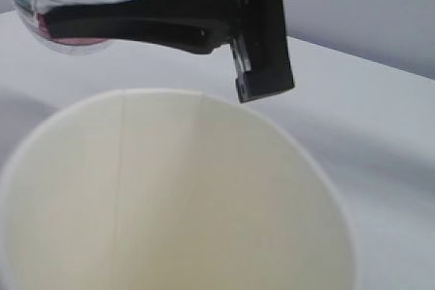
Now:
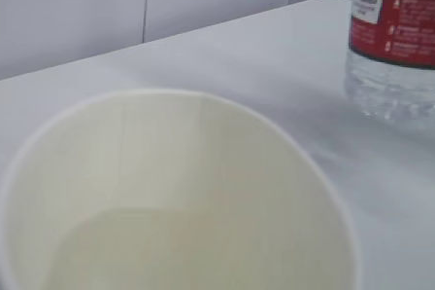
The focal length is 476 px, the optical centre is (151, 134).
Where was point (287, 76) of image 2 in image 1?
[37, 76]
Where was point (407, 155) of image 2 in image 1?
hidden
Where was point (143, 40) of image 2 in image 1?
out of view
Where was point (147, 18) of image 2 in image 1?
out of view
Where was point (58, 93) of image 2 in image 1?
out of view
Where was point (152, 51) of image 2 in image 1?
out of view
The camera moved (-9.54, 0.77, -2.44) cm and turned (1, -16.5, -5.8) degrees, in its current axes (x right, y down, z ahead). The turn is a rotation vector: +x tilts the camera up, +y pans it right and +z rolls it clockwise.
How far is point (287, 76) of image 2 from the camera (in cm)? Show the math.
Match in image 1: (37, 76)
Lens distortion: small
Without the rotation = (37, 76) rotated by (-1, 16.5, 5.8) degrees = (182, 82)
Disparity in x = 182 - 287 = -105 px
Pixels from centre = 182 - 151 = 31 px
Depth = (focal length * move right - pixels from centre * move ahead) / disparity = (476 * (-9.54) - 31 * (-2.44)) / (-105) = (-4541.04 - (-75.64)) / (-105) = -4465.4 / (-105) = 42.5 cm
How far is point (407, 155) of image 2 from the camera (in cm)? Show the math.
Match in image 1: hidden, so can't triangulate
Depth ≈ 32.9 cm
